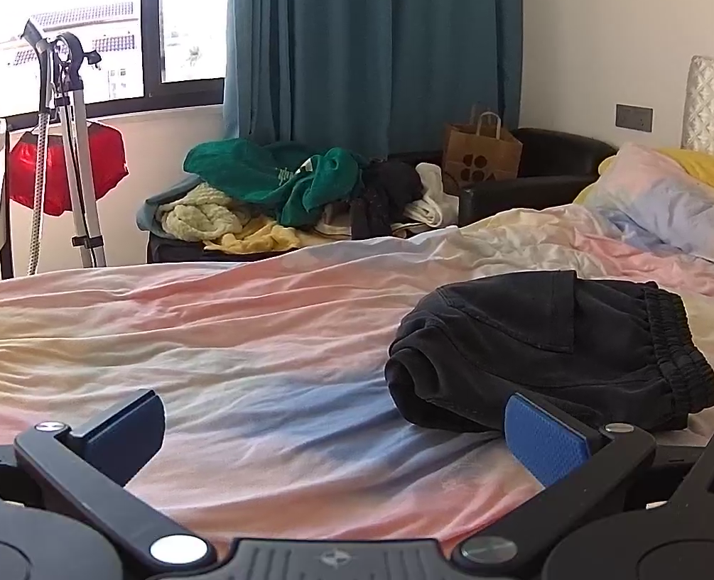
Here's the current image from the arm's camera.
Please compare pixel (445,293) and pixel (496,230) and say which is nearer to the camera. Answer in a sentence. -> Weighing pixel (445,293) against pixel (496,230) for camera distance, the nearer is pixel (445,293).
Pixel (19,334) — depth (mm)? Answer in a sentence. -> Pixel (19,334) lies at roughly 607 mm from the camera.
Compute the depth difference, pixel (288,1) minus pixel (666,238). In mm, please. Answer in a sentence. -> Relative to pixel (666,238), pixel (288,1) is further back by 675 mm.
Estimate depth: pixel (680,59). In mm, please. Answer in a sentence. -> Seen from the camera, pixel (680,59) lies at a depth of 1431 mm.
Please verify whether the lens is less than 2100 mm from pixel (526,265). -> yes
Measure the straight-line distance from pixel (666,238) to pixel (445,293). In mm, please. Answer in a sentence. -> Pixel (666,238) and pixel (445,293) sit about 739 mm from each other.
